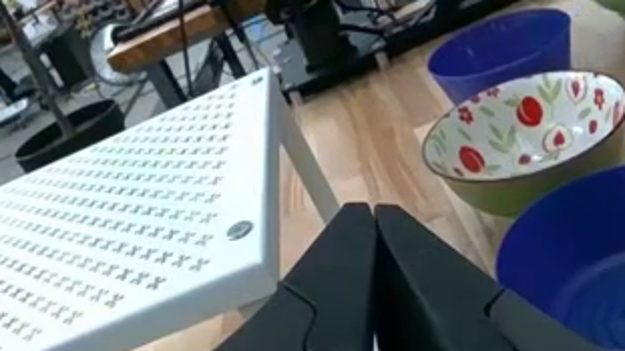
How far apart, point to point, are the point at <479, 69> and the point at <187, 283>? [inches]
Approximately 16.4 inches.
Give me the range from the camera to the point at <187, 283>. [inches]
Roughly 8.2 inches.
how far apart the point at <396, 177> and the point at <244, 131>
[inches]
I get 8.6 inches.
Depth of the point at <479, 69> from the viewer? [inches]
It's 22.1 inches away.
I'd like to know the distance between the point at <266, 95> and the point at <392, 111>. [inches]
~11.3 inches
camera to the point at <266, 95> distance pls
[inches]
Its depth is about 13.4 inches.
The point at <119, 239> and the point at <244, 131>: which is further from the camera?
The point at <244, 131> is the more distant one.
